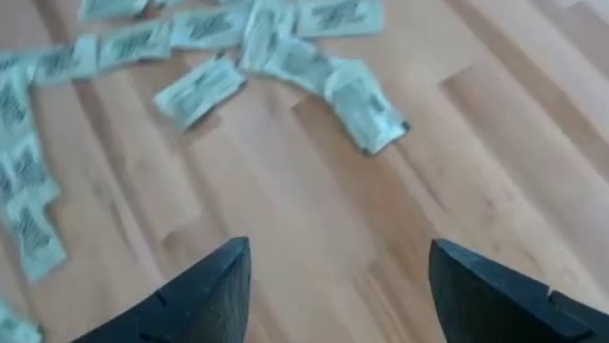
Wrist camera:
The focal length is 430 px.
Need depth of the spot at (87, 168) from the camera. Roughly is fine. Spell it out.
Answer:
Thirty-two centimetres
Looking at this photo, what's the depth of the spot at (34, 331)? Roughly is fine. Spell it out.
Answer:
Twenty-nine centimetres
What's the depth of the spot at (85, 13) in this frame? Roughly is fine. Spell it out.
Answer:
Thirty-five centimetres
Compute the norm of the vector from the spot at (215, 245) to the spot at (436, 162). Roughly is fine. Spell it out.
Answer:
Fifteen centimetres
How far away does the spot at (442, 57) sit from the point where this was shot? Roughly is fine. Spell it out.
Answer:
Twenty-nine centimetres
